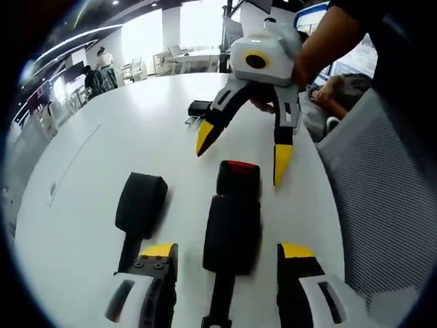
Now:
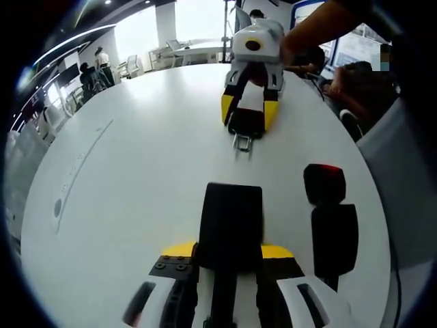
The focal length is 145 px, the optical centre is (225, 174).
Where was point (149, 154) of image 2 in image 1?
[118, 151]
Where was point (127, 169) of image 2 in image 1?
[103, 160]
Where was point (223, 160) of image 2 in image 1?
[161, 157]
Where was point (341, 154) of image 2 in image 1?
hidden
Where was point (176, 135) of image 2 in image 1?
[139, 138]
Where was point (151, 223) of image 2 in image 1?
[106, 195]
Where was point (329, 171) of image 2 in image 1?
[238, 167]
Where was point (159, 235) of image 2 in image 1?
[108, 203]
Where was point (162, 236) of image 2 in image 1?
[109, 204]
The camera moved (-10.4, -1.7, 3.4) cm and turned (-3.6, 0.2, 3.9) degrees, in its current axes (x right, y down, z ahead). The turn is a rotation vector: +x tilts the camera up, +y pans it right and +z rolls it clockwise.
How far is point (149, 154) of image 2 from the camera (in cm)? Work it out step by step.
Same point in image 1: (118, 151)
Lens distortion: too large to triangulate
Estimated depth ≈ 18.9 cm
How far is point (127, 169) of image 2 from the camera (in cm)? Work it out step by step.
Same point in image 1: (103, 160)
Lens distortion: too large to triangulate
Estimated depth ≈ 17.5 cm
